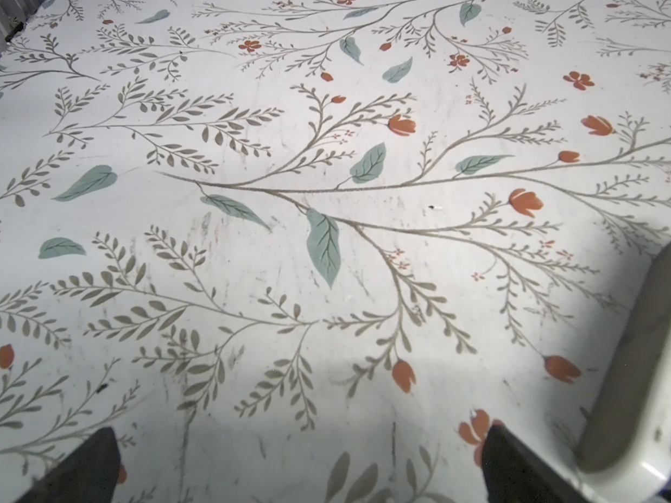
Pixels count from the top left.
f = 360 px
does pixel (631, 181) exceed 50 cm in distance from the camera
Nope.

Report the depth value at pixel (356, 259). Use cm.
16.4 cm.

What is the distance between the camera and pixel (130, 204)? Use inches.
6.9 in.

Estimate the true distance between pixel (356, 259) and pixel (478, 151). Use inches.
3.7 in.

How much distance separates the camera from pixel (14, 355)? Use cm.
13.5 cm.

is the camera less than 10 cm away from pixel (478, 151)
Nope.

